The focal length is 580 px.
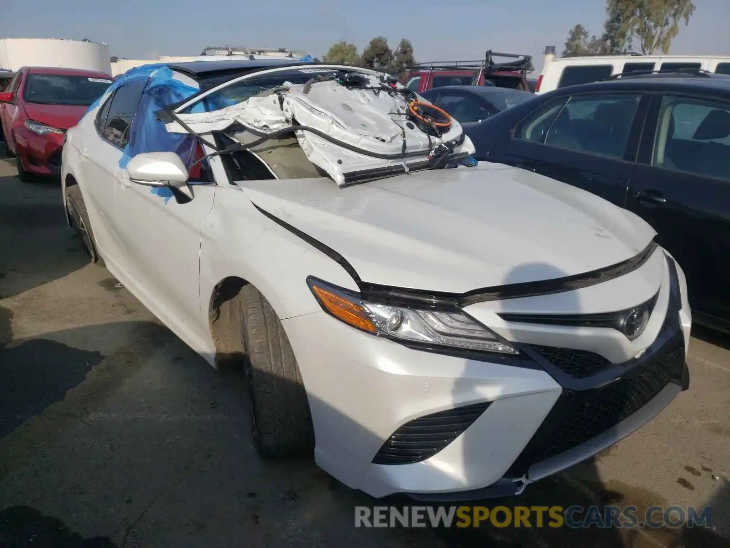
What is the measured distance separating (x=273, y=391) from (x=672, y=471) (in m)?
1.71

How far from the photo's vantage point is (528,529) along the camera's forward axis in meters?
2.13

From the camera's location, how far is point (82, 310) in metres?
3.91

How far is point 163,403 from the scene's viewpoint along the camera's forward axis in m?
2.87

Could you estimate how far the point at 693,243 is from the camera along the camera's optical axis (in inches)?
122

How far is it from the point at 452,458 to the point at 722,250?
2.10m

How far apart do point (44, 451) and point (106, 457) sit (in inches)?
11.4

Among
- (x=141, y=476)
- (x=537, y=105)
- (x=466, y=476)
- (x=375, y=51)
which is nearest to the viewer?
(x=466, y=476)

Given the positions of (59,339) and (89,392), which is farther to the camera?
(59,339)

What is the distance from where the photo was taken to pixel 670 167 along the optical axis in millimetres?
3369

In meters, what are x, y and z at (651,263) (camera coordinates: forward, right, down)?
(2.32, 1.15, -0.04)

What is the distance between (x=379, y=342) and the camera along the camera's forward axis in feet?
5.90

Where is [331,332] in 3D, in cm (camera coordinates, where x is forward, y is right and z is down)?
(188, -11, 19)

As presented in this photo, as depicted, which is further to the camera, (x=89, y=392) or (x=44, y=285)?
(x=44, y=285)

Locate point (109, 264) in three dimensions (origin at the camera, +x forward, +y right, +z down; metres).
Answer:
(3.90, -1.73, -0.07)

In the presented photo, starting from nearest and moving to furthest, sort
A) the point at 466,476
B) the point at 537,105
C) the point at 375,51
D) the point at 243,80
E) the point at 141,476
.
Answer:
1. the point at 466,476
2. the point at 141,476
3. the point at 243,80
4. the point at 537,105
5. the point at 375,51

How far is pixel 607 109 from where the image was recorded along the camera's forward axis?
3811 mm

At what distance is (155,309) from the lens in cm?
320

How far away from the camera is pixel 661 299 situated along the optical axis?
7.38 feet

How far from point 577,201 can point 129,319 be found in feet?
9.36

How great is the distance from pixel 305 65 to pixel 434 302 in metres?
1.92

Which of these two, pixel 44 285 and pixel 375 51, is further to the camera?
pixel 375 51

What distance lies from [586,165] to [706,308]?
1.15m
